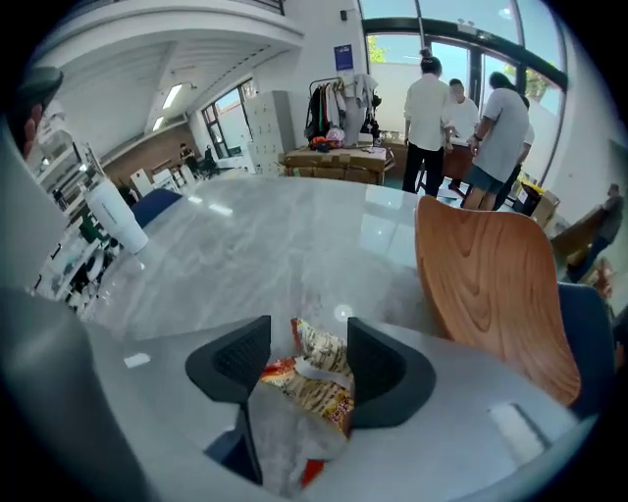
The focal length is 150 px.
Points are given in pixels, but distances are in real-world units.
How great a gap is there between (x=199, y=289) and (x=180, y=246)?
16.3 cm

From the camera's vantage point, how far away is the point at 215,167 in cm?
455.7

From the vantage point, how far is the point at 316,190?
0.356 m

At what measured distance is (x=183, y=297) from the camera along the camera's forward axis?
17.9 centimetres

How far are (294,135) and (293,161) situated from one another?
5.264ft

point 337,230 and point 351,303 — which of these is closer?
point 351,303

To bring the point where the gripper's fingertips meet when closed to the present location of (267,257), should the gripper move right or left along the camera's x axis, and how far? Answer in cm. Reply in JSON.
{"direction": "left", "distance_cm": 6.0}

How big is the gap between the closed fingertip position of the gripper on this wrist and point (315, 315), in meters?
0.055

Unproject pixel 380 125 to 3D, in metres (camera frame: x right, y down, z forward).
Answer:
(1.202, -2.127, 2.025)

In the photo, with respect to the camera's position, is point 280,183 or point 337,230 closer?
point 337,230

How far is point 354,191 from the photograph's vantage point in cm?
33.7

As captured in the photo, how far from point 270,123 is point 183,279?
128.91 inches

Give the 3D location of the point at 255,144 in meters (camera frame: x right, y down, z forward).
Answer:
(-1.258, -2.315, 2.863)

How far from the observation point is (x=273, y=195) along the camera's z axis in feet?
1.198

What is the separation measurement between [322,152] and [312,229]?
176.1 cm

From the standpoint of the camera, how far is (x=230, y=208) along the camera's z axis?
0.352 meters

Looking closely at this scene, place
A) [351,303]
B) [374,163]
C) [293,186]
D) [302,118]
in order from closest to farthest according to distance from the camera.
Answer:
1. [351,303]
2. [293,186]
3. [374,163]
4. [302,118]

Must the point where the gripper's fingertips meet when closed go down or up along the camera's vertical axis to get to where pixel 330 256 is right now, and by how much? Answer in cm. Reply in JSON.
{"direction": "up", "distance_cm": 3.9}

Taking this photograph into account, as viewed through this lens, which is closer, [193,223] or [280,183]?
[193,223]

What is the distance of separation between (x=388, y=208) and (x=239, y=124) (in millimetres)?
5106

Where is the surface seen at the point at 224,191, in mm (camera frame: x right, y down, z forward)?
(-297, -188, 449)

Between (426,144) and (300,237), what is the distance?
1401mm

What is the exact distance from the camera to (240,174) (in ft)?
12.217

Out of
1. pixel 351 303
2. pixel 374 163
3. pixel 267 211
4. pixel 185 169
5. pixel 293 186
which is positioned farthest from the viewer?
pixel 185 169

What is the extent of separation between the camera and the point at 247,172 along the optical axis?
3.765 meters

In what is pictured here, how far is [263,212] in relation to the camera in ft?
1.028

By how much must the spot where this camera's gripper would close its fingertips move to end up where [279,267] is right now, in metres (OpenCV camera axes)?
(-0.038, -0.024, 0.100)
